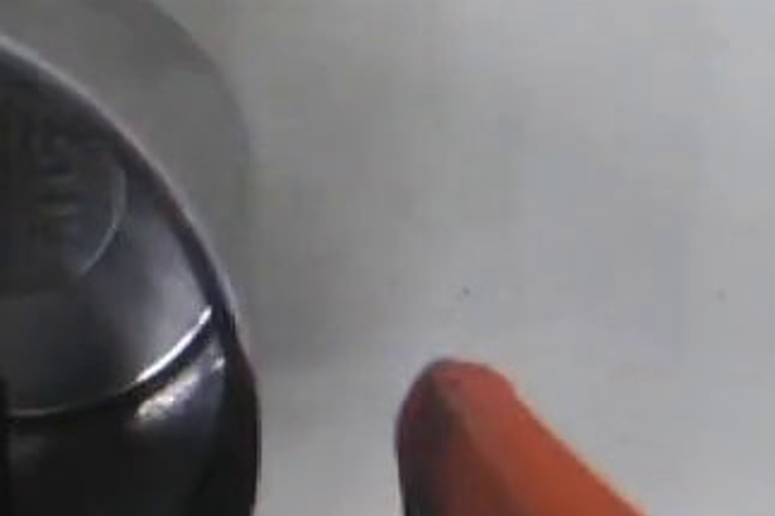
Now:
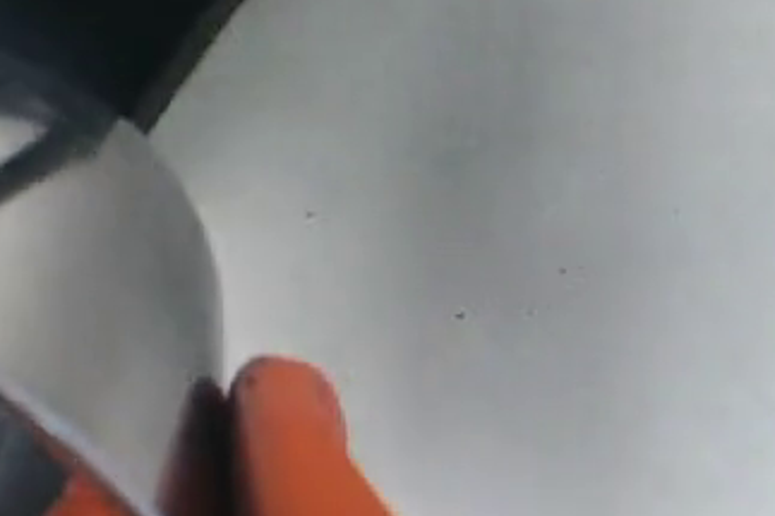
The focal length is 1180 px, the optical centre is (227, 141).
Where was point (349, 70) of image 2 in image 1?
out of view
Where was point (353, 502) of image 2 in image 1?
on the gripper
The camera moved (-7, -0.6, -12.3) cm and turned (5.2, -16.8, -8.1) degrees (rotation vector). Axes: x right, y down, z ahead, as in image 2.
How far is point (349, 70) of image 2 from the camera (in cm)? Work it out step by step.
Same point in image 1: out of view, so can't triangulate
Depth ≈ 32.9 cm
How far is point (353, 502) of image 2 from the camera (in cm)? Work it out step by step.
Same point in image 1: it moves with the camera, so can't triangulate
Depth ≈ 8.8 cm
